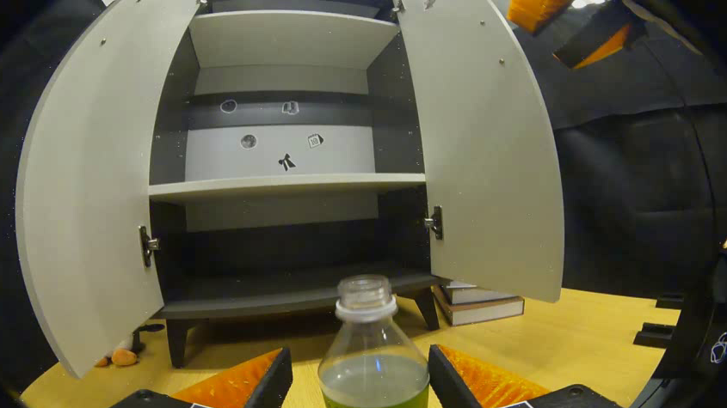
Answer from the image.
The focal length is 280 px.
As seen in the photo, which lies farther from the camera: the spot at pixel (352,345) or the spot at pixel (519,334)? the spot at pixel (519,334)
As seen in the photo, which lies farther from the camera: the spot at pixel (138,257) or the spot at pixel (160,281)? the spot at pixel (160,281)
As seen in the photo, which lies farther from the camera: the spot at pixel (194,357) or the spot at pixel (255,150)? the spot at pixel (255,150)
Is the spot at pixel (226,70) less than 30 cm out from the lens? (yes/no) no
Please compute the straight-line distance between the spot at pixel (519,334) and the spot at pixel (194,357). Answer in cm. 58.7 cm
